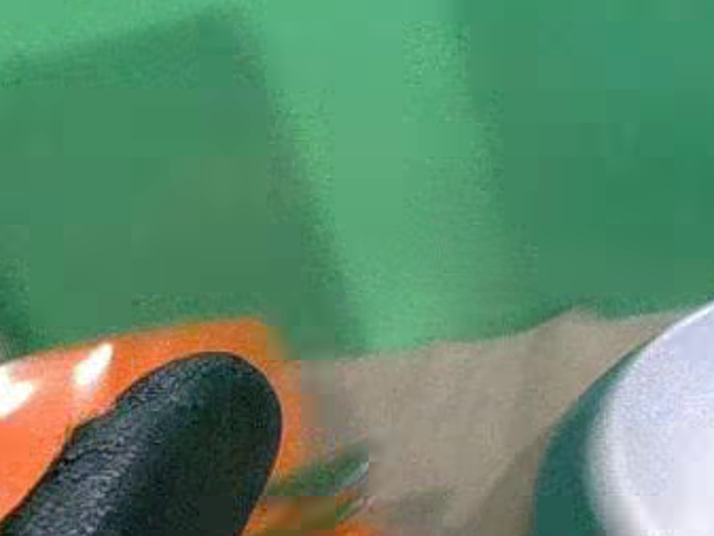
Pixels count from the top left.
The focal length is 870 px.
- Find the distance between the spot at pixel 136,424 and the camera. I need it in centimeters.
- Maybe 7.6 cm.
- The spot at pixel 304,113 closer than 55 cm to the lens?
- yes
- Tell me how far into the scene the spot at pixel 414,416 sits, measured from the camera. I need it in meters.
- About 0.375 m from the camera.
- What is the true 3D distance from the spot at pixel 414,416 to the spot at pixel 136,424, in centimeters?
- It comes to 30.6 cm.
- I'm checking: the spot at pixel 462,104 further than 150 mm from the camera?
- yes
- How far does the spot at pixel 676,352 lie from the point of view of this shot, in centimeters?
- About 26.2 cm.
